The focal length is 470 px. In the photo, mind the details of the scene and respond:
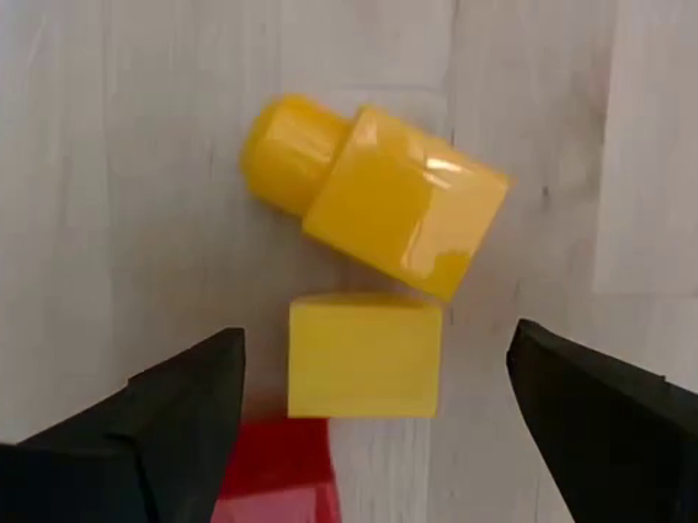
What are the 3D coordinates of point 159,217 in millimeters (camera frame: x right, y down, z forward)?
(-53, -12, 130)

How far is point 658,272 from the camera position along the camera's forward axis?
149 millimetres

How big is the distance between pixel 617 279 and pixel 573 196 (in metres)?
0.030

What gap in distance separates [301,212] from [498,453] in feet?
0.332

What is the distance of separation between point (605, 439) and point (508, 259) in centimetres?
7.6

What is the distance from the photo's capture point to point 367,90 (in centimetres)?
13.3

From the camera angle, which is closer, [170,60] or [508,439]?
[170,60]

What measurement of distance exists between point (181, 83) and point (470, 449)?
13.8cm

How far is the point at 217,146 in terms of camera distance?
13.0 cm

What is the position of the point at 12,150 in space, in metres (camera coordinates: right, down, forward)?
(-0.091, -0.030, 0.124)

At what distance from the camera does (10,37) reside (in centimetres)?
12.0

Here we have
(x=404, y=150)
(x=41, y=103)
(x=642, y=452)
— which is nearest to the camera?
(x=642, y=452)

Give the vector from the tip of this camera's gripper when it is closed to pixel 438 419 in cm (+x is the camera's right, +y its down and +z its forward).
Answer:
(2.1, 3.0, 3.7)

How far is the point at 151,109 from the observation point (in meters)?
0.127

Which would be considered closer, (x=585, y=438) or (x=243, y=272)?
(x=585, y=438)

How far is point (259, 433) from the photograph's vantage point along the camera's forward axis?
127mm

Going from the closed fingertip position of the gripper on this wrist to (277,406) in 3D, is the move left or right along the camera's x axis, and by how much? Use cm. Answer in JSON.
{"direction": "left", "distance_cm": 2.8}

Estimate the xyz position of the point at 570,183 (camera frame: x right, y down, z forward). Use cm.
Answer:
(6.6, -2.3, 14.2)

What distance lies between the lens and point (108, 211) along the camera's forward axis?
12.8cm

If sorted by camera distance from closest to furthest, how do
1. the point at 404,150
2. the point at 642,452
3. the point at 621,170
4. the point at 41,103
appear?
1. the point at 642,452
2. the point at 404,150
3. the point at 41,103
4. the point at 621,170

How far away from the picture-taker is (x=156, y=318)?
0.437 ft

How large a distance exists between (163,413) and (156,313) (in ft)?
0.246

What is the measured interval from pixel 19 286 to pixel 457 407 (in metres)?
0.133

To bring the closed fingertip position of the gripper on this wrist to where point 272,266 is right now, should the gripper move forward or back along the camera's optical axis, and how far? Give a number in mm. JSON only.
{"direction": "forward", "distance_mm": 26}

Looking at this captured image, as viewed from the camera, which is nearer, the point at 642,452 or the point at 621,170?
the point at 642,452

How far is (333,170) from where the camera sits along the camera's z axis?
0.101 metres

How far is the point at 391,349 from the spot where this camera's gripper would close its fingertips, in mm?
5
